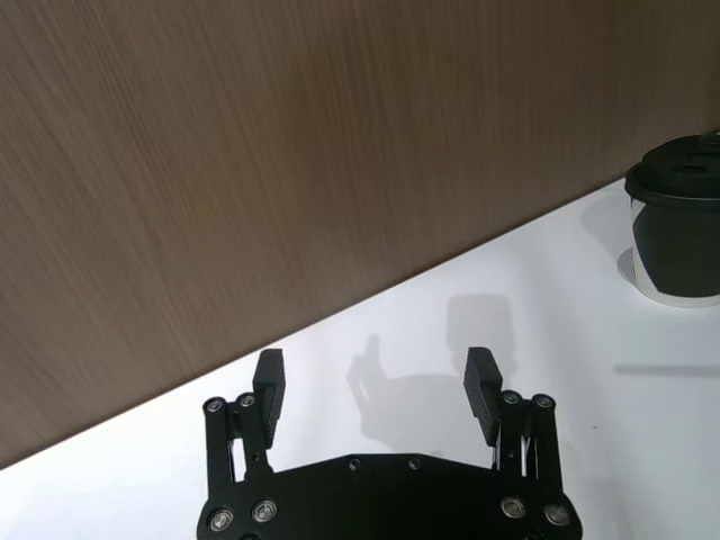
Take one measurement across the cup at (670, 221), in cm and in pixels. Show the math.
Actual span ≈ 12.1 cm
Edge pixels: (670, 141), (670, 304)
Apparent span = 304 − 141 = 163 px
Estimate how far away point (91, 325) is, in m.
0.315
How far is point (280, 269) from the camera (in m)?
0.370
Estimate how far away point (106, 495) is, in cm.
27.8
